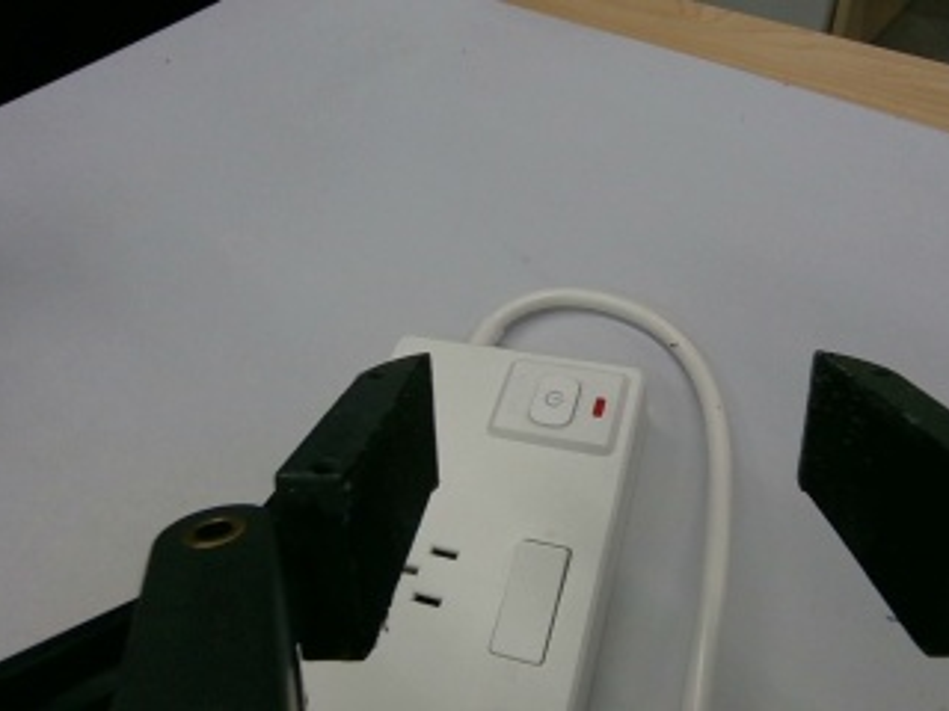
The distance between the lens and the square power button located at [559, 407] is 194 millimetres.
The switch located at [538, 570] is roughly 13 millimetres across.
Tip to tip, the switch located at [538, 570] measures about 29 millimetres.
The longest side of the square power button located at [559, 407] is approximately 37 millimetres.
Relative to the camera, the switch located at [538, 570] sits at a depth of 166 millimetres.
